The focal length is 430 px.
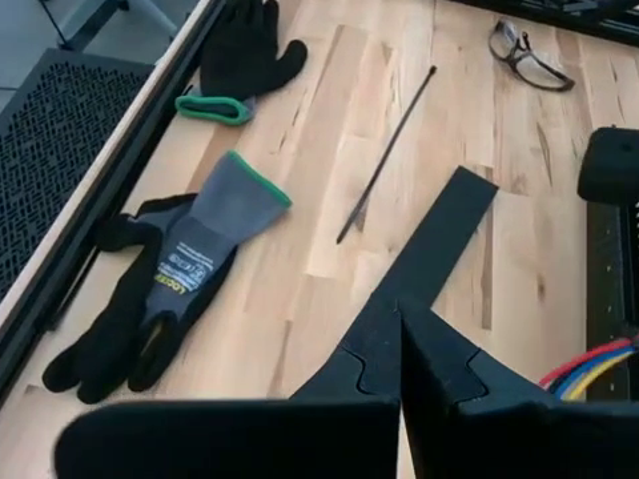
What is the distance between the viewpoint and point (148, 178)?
43.4cm

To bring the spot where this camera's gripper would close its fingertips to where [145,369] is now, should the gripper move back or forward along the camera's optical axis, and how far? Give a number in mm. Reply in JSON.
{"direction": "forward", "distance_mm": 226}

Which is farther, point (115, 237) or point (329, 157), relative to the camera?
point (329, 157)

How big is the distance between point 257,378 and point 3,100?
5.669 feet

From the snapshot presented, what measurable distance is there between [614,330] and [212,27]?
54.5cm

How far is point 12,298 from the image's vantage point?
1.174 feet

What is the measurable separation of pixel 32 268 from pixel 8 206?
42.7 centimetres

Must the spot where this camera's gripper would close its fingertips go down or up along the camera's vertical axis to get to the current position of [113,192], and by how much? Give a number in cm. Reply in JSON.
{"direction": "up", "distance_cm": 6.2}

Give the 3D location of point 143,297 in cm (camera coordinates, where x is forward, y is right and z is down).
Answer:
(35.8, -14.0, 4.6)

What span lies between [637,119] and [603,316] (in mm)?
327

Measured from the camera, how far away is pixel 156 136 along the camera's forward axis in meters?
0.453

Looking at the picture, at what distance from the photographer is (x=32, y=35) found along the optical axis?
5.819 feet

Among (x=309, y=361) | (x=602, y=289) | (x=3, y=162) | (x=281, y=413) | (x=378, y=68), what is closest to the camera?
(x=281, y=413)

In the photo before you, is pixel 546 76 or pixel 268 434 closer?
pixel 268 434

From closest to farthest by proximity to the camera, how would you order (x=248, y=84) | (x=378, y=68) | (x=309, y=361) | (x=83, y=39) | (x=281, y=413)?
(x=281, y=413) < (x=309, y=361) < (x=248, y=84) < (x=378, y=68) < (x=83, y=39)

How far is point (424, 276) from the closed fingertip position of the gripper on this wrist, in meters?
0.297

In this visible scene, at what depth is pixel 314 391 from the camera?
6.0 centimetres

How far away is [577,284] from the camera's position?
40.5 centimetres

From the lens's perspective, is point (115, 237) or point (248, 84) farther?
point (248, 84)

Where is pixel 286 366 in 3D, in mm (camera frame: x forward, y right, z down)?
(350, -25, 102)

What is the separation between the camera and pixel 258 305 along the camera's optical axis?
1.231 ft

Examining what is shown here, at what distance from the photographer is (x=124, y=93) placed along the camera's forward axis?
84.6 centimetres

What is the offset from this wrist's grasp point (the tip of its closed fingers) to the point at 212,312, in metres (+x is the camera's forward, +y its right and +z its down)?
(0.263, -0.109, 0.040)

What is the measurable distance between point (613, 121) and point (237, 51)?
0.484m

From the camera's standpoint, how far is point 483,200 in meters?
0.444

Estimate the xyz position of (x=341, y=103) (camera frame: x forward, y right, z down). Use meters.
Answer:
(0.508, 0.027, -0.160)

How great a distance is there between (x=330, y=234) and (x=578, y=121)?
14.58 inches
